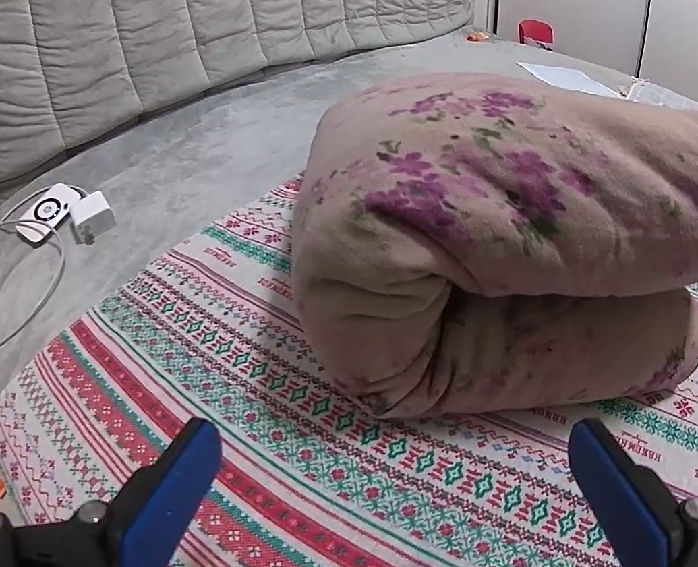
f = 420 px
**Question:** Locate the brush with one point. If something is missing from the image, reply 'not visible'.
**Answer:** not visible

